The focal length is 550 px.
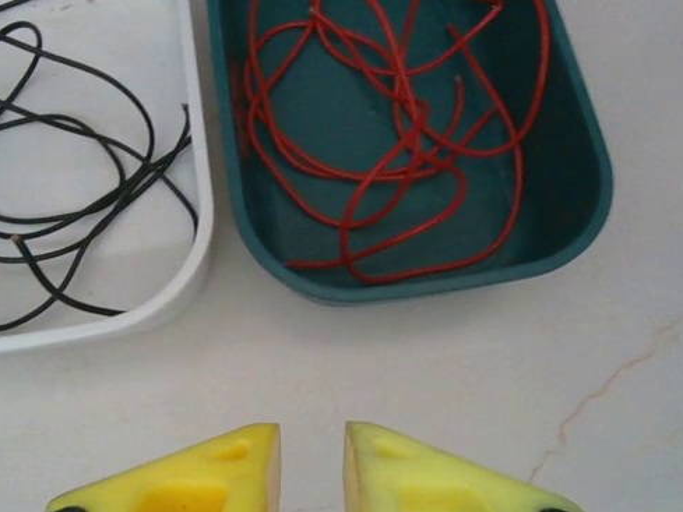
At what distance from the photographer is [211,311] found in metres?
0.27

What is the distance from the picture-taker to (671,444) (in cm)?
27.3

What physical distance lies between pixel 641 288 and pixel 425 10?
20.2 cm

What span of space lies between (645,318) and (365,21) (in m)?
0.23

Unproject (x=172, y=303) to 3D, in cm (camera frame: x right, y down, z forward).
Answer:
(-6.7, 1.9, 21.4)

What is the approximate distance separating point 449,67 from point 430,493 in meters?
0.29

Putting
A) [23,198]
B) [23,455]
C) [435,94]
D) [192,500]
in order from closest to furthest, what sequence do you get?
[192,500], [23,455], [23,198], [435,94]

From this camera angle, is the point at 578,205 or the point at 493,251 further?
the point at 493,251

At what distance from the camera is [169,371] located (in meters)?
0.26

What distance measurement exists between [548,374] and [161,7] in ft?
0.98

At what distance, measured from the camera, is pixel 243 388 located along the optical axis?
0.26m

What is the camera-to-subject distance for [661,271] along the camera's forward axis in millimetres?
300

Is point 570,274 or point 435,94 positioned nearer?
point 570,274

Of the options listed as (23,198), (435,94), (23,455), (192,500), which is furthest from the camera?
(435,94)

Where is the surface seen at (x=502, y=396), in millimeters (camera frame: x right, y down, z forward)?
(78, 69, 273)

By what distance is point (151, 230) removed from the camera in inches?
11.11

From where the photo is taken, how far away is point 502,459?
0.866 feet

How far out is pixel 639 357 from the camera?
0.28 meters

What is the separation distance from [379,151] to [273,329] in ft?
0.38

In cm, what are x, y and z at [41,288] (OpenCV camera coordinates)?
(-15.3, 1.6, 26.8)

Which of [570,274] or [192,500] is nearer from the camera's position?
[192,500]

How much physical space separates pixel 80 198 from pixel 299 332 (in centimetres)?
13.8

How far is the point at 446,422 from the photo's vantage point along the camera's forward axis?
0.27 meters
